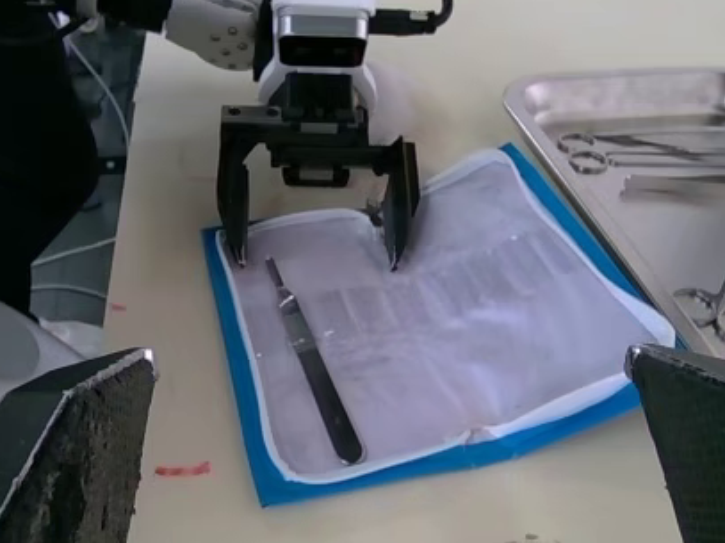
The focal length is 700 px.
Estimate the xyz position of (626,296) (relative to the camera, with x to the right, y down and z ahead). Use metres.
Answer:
(0.113, 0.011, 0.309)

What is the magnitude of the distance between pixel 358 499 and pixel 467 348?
89 millimetres

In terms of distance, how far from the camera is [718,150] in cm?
46.3

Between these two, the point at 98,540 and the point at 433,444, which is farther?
the point at 433,444

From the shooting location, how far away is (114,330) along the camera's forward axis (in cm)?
29.8

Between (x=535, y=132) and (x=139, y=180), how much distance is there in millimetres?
233

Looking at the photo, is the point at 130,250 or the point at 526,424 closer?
the point at 526,424

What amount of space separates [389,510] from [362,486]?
0.013 metres

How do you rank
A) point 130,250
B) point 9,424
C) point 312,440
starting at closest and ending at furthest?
point 9,424 < point 312,440 < point 130,250

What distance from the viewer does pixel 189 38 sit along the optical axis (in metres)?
0.406

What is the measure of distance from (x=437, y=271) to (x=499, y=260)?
0.102 feet

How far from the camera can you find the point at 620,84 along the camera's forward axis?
47.7 cm

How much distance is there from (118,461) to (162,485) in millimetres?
175

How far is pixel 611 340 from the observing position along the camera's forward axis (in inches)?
11.90

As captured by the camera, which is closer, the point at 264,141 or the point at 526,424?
the point at 526,424

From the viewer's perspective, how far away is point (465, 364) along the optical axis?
300mm

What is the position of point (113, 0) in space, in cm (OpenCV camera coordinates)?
(-13.7, -14.8, 38.8)

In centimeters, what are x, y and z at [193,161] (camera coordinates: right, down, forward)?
(-9.8, -6.3, 40.4)

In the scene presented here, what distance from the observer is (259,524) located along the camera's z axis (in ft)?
0.777

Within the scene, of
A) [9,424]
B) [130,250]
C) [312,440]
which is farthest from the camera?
[130,250]

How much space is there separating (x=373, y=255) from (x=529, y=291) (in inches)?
3.00

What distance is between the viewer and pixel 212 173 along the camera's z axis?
0.397 metres

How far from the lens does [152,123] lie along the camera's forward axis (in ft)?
1.396
